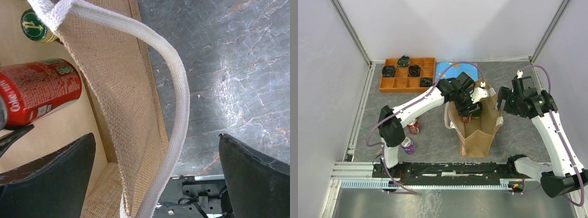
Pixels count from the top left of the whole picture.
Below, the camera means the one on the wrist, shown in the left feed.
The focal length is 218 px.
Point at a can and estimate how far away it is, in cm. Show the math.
Position in the image: (37, 93)
Edges: (25, 63), (33, 121)
Size in pixels = √((33 − 25)² + (121 − 63)²) = 59 px
Real size ≈ 6.4 cm
Depth = focal length × real size / size in pixels = 218 × 6.4 / 59 = 23.6 cm
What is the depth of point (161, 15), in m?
0.330
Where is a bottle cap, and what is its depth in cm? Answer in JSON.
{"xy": [34, 26], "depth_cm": 17.5}
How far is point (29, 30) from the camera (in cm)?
17.6
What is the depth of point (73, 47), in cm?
11.8
